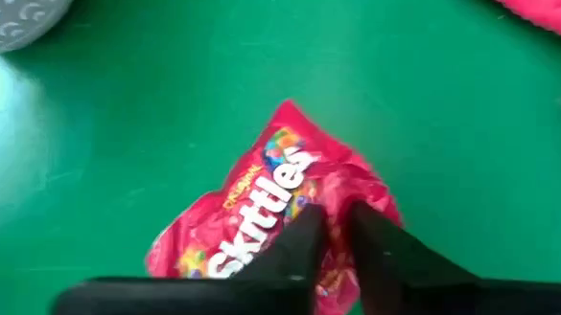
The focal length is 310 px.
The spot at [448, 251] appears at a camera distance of 9.1 cm.
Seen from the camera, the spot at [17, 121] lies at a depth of 13.6 cm.
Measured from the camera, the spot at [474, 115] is 9.5 cm away.
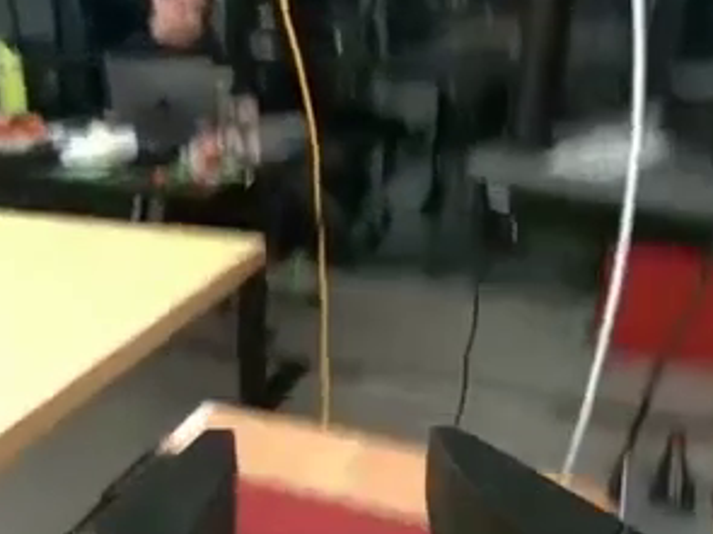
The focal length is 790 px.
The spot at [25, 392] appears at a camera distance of 63.9 cm.
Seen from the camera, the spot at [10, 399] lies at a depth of 62.8 cm.
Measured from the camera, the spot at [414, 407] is 204.6 cm away.
